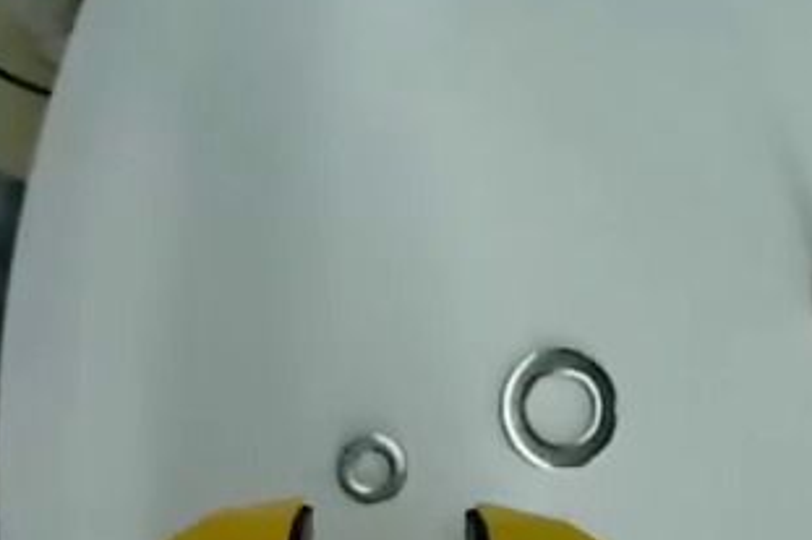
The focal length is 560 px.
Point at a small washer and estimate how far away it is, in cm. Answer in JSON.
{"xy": [377, 447], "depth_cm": 14.6}
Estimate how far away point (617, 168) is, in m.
0.178
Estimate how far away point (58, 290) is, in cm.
17.0
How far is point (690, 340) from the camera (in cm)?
15.3
